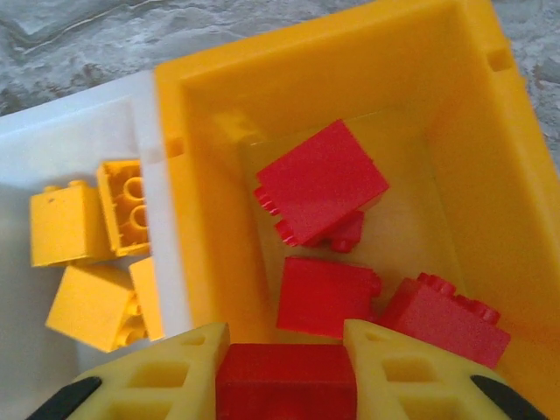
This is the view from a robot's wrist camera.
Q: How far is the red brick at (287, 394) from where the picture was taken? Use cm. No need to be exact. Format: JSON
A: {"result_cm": 7}
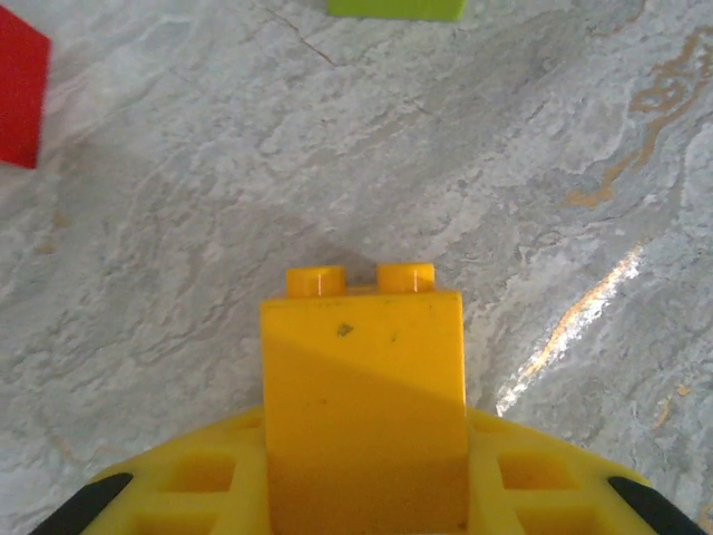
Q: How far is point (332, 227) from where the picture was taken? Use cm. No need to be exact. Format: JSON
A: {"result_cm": 10}
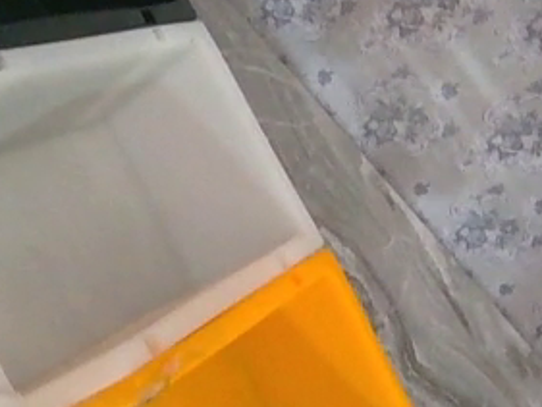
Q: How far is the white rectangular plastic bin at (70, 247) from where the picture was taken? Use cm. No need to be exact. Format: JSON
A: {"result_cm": 35}
